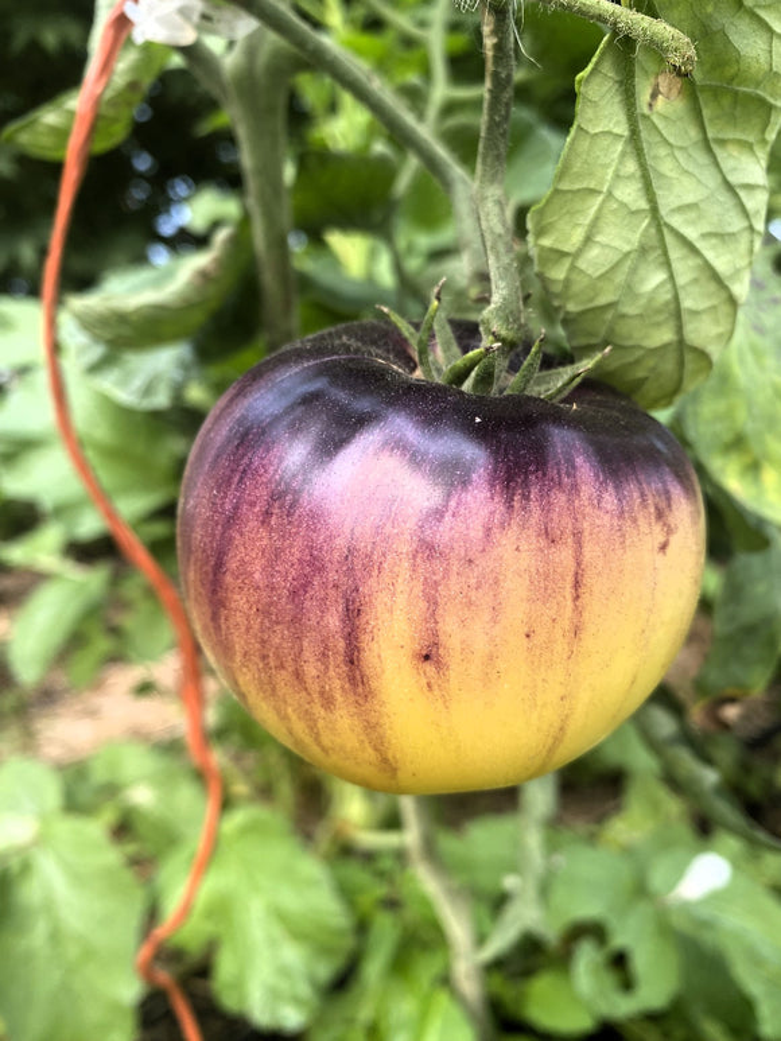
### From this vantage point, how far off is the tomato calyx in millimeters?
221

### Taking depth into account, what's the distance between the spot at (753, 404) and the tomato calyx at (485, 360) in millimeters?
107

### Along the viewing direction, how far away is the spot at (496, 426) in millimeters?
215

